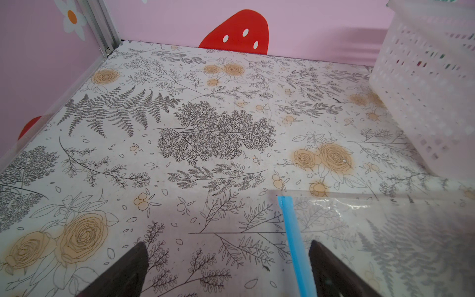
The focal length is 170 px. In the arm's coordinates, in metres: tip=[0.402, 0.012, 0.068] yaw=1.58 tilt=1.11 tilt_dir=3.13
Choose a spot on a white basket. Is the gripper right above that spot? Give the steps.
White basket: at (423, 75)
Where the gripper would land: (227, 265)
Error right in the image ~ 0.233 m
Error up in the image ~ 0.172 m
Image right, in the arm's axes = (cos(yaw), sin(yaw)) = (cos(1.58), sin(1.58)) = (-0.009, 1.000)
Image up, in the arm's axes = (-sin(yaw), cos(yaw)) = (-1.000, -0.009)
Move = error right * image right + error up * image up = 0.233 * (-0.009, 1.000) + 0.172 * (-1.000, -0.009) = (-0.174, 0.231) m
Goal = tip + move = (0.402, 0.012) + (-0.174, 0.231) = (0.228, 0.243) m
Length of the move = sqrt((-0.174)**2 + 0.231**2) = 0.289 m
Lined up (within 0.02 m)? 0.289 >= 0.02, so no
